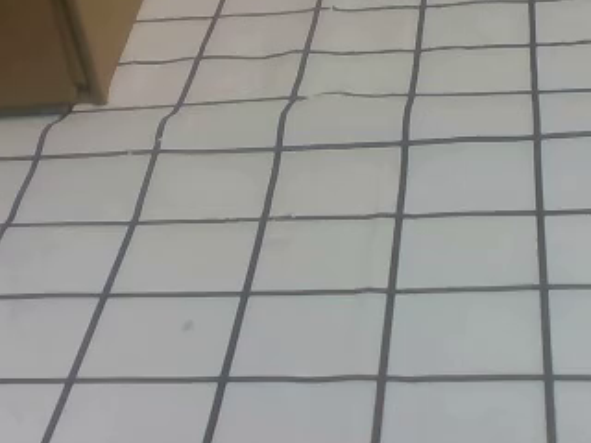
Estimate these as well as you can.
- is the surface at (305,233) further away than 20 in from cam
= Nope
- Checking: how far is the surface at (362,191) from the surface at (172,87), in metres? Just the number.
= 0.118
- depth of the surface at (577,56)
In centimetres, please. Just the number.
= 45.3
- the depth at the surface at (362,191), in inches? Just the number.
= 15.7
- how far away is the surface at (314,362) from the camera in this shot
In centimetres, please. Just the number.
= 33.2
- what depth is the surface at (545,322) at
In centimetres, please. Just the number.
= 33.2
